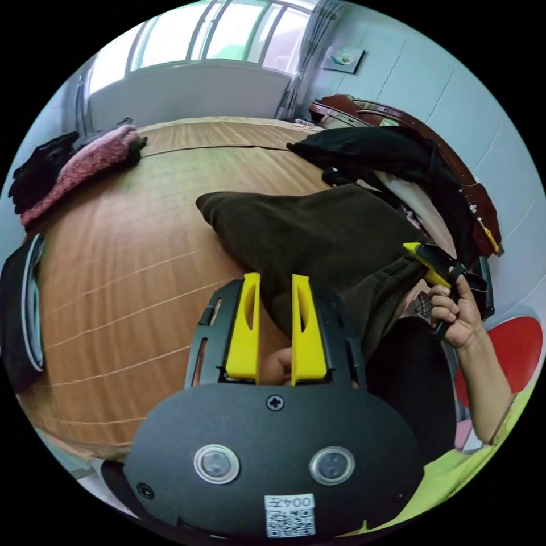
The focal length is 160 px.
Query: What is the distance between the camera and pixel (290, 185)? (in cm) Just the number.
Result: 39.3
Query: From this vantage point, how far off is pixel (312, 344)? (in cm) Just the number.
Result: 7.2
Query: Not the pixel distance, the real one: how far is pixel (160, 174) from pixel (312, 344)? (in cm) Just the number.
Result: 49.2
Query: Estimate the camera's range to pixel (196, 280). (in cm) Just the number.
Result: 20.3
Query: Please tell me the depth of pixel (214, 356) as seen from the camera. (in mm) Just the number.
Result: 65
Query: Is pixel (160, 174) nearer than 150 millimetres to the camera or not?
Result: No.
